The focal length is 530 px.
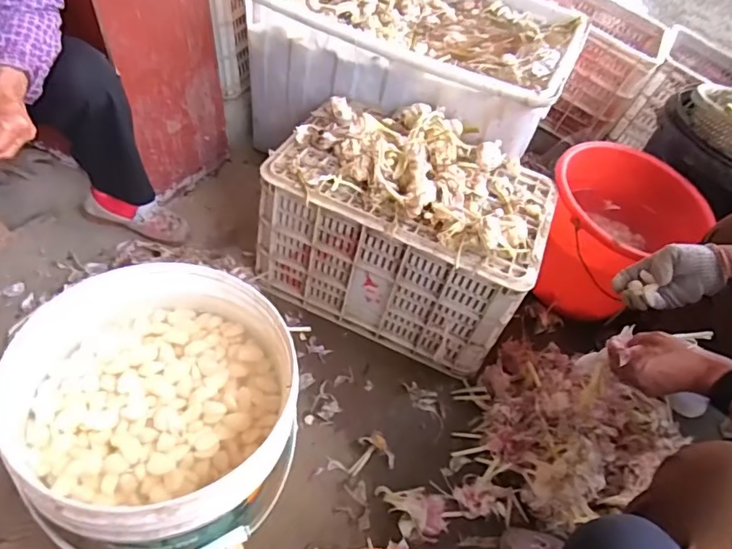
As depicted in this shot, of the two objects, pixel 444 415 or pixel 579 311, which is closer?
pixel 444 415

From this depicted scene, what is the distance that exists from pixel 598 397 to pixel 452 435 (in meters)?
0.287

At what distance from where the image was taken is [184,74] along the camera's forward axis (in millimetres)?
1125

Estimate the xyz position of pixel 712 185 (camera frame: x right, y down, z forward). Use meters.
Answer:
(0.721, -0.185, 1.069)

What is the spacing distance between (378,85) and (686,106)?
676 mm

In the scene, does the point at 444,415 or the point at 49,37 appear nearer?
the point at 49,37

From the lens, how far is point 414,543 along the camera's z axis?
81.9cm

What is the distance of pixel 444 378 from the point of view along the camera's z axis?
3.391 ft

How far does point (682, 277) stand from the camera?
2.440ft

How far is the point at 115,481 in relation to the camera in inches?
22.26

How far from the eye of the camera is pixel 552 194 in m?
1.012

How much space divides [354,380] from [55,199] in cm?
79.9

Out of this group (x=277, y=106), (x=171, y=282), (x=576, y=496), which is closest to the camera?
(x=171, y=282)

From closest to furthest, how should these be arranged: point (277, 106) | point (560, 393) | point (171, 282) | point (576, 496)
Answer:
point (171, 282) → point (576, 496) → point (560, 393) → point (277, 106)

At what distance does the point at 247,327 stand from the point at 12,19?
55.6 centimetres

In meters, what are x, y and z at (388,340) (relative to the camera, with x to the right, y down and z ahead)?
(0.047, 0.134, 1.061)

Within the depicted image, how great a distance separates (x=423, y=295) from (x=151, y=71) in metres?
0.686

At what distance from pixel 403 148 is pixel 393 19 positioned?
0.438 meters

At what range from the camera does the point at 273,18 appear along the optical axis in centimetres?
108.4

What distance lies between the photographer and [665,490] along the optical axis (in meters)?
0.541

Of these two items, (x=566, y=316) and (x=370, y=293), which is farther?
(x=566, y=316)

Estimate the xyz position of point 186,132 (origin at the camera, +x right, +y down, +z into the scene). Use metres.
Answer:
(-0.399, -0.317, 1.188)

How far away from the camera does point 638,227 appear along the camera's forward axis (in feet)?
3.857
